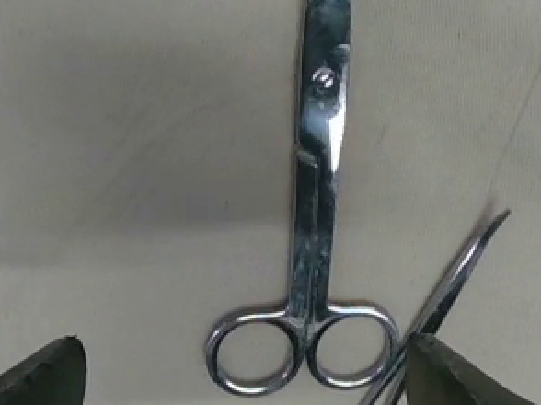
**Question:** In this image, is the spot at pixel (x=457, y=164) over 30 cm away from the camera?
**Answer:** No.

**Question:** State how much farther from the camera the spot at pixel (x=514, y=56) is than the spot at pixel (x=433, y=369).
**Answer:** Roughly 4 cm.

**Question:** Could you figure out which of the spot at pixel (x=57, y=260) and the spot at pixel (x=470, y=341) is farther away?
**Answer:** The spot at pixel (x=470, y=341).

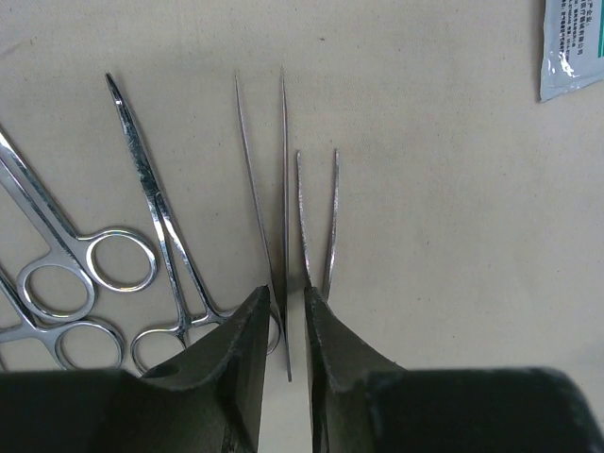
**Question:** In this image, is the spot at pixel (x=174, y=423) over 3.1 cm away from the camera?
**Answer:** Yes.

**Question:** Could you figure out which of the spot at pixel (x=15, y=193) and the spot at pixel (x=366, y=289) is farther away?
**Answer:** The spot at pixel (x=366, y=289).

